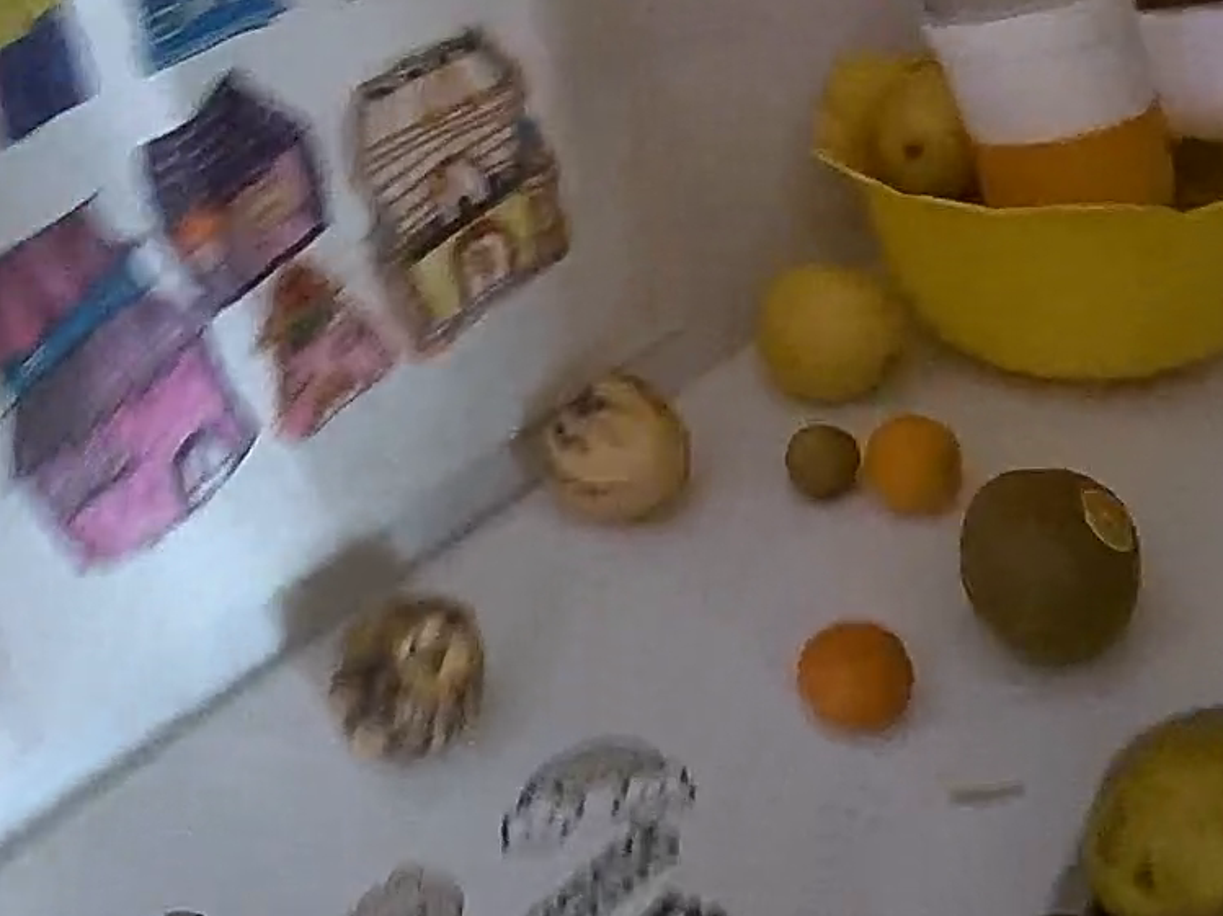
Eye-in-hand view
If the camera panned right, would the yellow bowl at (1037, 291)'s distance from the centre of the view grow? no
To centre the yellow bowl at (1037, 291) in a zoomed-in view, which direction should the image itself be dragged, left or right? left
